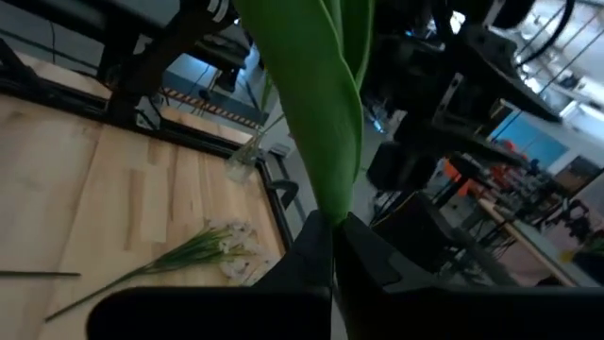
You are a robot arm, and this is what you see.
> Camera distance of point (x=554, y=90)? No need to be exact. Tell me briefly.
The camera depth at point (x=554, y=90) is 3933 mm.
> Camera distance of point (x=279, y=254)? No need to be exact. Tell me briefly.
The camera depth at point (x=279, y=254) is 656 mm.
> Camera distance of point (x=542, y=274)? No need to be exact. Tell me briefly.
The camera depth at point (x=542, y=274) is 2654 mm.
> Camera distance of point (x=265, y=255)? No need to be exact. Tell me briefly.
The camera depth at point (x=265, y=255) is 621 mm.
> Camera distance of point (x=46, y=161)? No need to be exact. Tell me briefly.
The camera depth at point (x=46, y=161) is 512 mm.
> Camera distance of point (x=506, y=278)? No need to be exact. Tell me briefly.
The camera depth at point (x=506, y=278) is 2281 mm.
